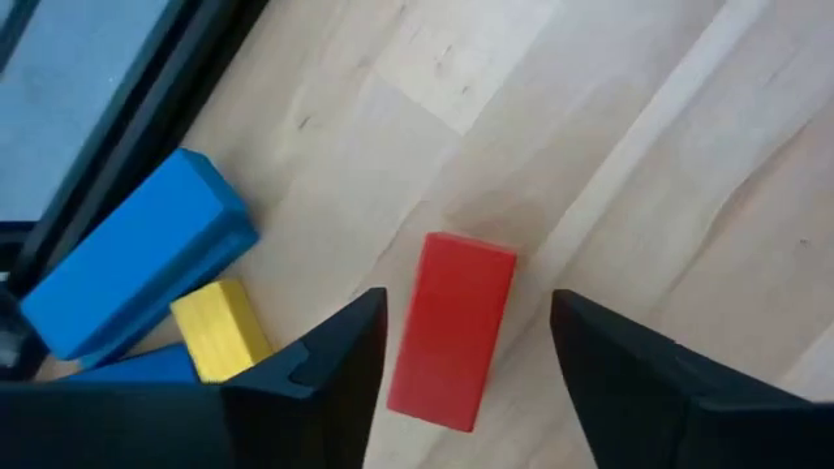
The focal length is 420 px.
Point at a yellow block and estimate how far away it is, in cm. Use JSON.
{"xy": [223, 325], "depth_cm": 16.2}
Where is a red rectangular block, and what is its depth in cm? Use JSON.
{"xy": [448, 331], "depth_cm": 13.3}
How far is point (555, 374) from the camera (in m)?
0.16
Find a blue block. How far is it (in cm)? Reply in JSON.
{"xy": [130, 272], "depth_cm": 15.1}
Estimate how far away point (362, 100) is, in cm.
16.7
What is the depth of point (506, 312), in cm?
16.1
